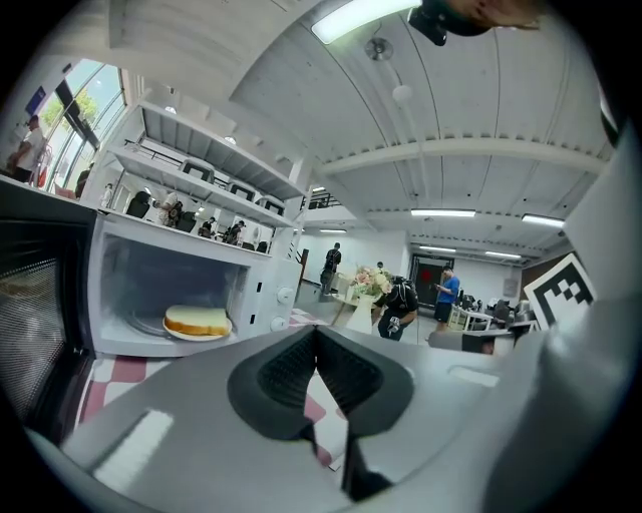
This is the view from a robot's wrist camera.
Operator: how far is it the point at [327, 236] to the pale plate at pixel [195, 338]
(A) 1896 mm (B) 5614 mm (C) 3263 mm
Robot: B
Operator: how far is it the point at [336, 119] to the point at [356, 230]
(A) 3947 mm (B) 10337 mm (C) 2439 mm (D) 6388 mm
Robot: A
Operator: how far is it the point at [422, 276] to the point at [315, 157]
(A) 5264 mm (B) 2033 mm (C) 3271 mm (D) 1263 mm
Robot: A
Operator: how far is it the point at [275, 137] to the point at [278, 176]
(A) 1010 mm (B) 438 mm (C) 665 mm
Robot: A
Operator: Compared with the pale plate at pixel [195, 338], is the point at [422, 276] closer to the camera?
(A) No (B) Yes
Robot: A
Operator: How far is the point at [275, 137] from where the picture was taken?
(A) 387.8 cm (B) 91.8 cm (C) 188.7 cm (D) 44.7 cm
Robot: C
